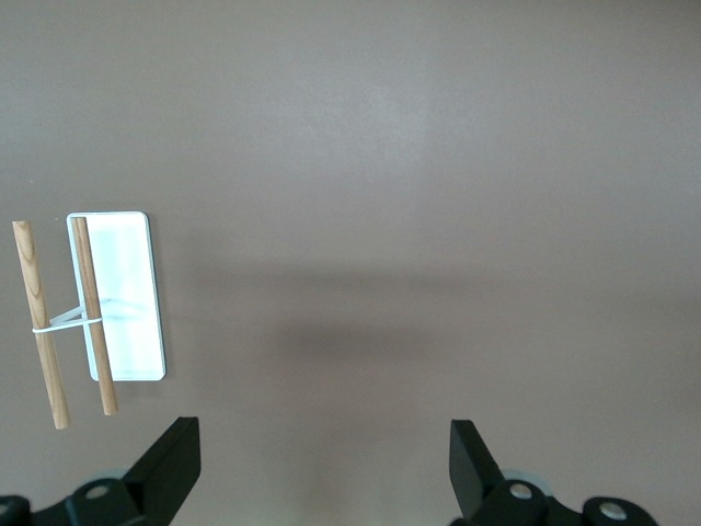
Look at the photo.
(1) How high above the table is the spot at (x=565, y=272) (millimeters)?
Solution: Its height is 0 mm.
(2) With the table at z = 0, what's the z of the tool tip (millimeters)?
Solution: I'd estimate 413 mm.
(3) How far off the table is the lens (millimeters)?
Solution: The camera is at 559 mm.
